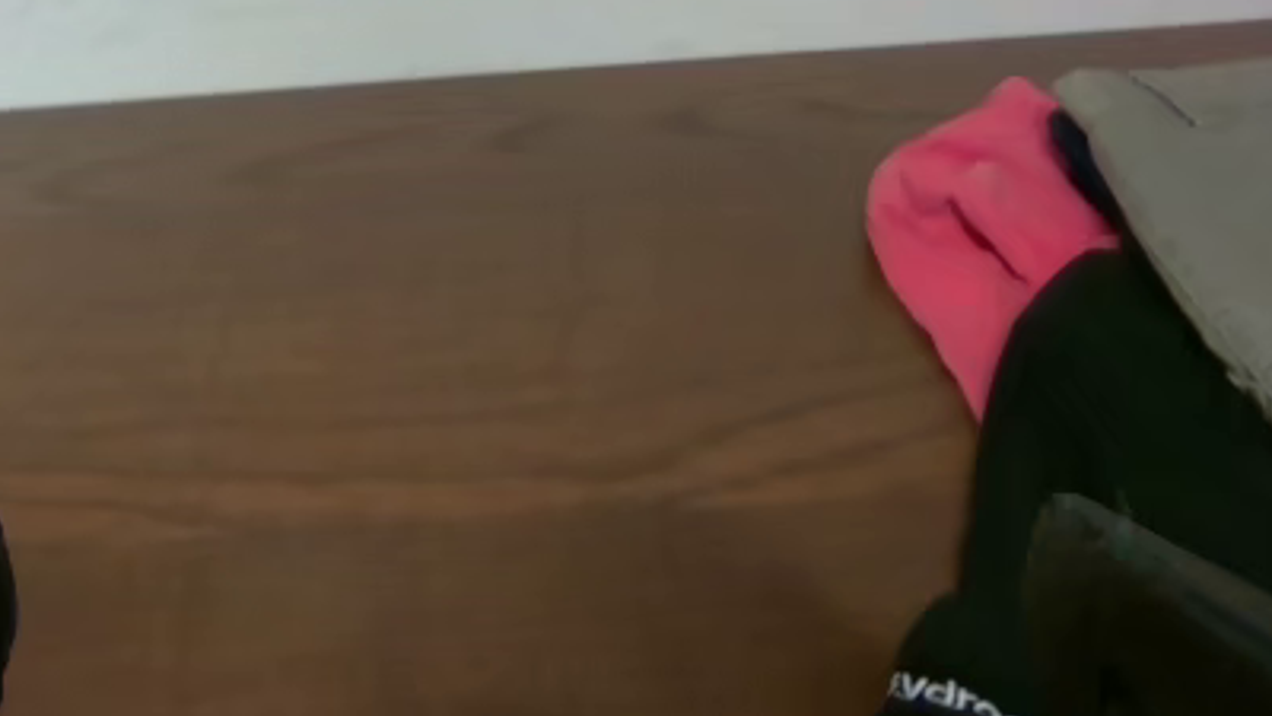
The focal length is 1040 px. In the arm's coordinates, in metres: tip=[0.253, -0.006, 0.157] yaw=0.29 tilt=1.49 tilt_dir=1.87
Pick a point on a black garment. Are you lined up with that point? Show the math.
Black garment: at (1124, 437)
Going straight down, the gripper lands: below the picture
Offset right in the picture ~ 0.176 m
Offset up in the picture ~ 0.183 m
Picture right, in the arm's axes = (cos(yaw), sin(yaw)) = (cos(0.29), sin(0.29)) = (0.958, 0.286)
Picture up, in the arm's axes = (-sin(yaw), cos(yaw)) = (-0.286, 0.958)
Move = offset right * picture right + offset up * picture up = 0.176 * (0.958, 0.286) + 0.183 * (-0.286, 0.958) = (0.116, 0.226) m
Goal = tip + move = (0.253, -0.006) + (0.116, 0.226) = (0.369, 0.220) m
Length of the move = sqrt(0.116**2 + 0.226**2) = 0.254 m
Lined up (within 0.02 m)? 0.254 >= 0.02, so no
